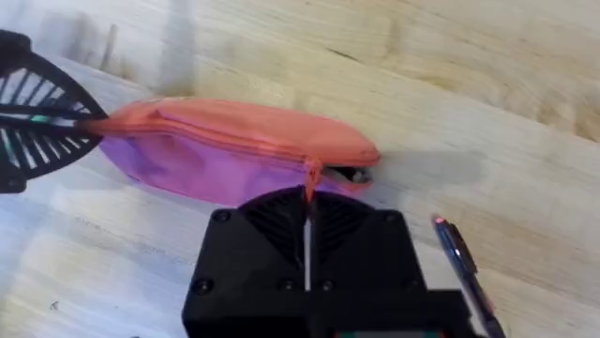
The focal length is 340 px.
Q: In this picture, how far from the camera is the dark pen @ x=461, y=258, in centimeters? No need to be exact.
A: 30 cm
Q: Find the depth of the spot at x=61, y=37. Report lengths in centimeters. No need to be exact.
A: 33 cm
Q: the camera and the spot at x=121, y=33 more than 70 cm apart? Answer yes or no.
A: no
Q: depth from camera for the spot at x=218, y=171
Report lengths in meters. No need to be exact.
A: 0.25 m
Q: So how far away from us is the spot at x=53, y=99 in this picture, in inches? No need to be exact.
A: 8 in
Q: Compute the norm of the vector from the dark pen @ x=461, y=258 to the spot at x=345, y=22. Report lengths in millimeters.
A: 236 mm
